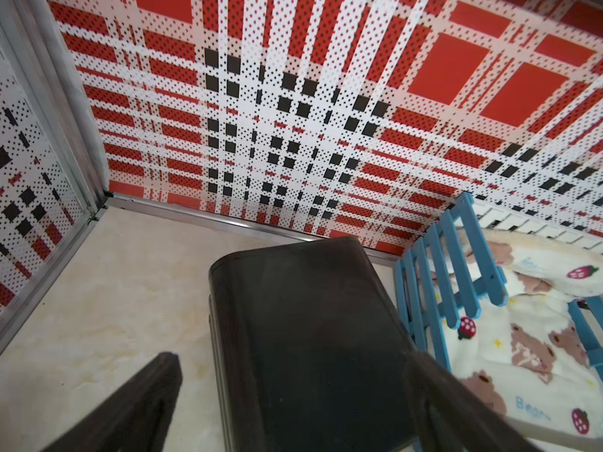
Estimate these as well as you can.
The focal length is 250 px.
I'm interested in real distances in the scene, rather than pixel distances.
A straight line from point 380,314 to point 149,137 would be 46.6 centimeters long.
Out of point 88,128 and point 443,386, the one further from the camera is point 88,128.
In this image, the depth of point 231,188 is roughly 52.3 centimeters.
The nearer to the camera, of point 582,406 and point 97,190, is point 582,406.
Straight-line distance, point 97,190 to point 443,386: 60.3 centimeters.
